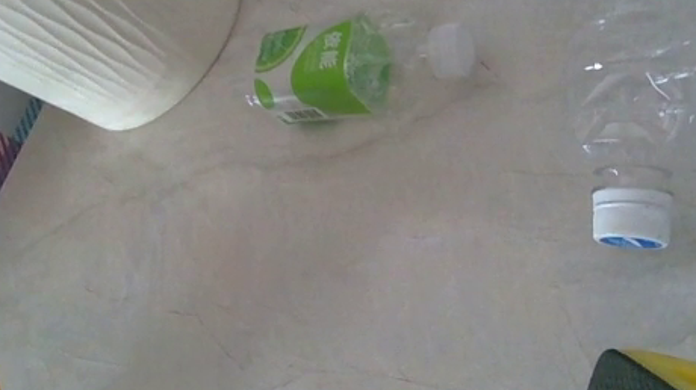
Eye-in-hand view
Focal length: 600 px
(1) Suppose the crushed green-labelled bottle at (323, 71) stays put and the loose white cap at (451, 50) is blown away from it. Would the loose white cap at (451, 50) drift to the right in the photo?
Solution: yes
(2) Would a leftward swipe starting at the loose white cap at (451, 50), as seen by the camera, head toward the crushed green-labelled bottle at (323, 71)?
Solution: yes
